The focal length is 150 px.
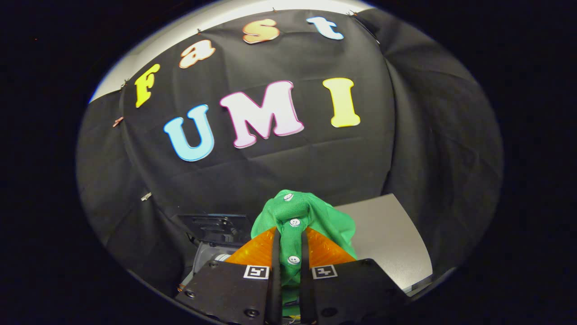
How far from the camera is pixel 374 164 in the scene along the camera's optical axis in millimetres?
801

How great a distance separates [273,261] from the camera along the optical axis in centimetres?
7.7

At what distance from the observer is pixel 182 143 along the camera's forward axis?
65.7 cm

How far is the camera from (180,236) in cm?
92.9

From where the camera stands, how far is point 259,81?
1.887 ft

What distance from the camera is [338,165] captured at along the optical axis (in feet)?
2.635

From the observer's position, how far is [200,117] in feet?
2.013

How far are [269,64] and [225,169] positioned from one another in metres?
0.671

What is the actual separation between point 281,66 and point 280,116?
299 mm

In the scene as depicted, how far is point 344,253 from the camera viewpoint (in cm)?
8.4

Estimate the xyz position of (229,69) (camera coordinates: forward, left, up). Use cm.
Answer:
(51.8, 31.4, 56.5)

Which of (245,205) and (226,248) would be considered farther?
(245,205)

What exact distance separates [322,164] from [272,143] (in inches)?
11.92

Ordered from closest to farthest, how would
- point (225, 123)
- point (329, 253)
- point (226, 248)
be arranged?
point (329, 253)
point (226, 248)
point (225, 123)

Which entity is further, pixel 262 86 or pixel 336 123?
pixel 336 123

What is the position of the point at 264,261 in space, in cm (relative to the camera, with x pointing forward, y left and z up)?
(7.8, 1.9, -7.0)

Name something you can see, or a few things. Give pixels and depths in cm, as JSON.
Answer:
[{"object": "green shirt", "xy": [311, 216], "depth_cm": 14.0}, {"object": "pale grey table", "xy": [387, 239], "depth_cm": 23.4}, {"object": "washing machine", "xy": [212, 243], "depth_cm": 53.5}]

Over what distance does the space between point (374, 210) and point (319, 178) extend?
1.711ft
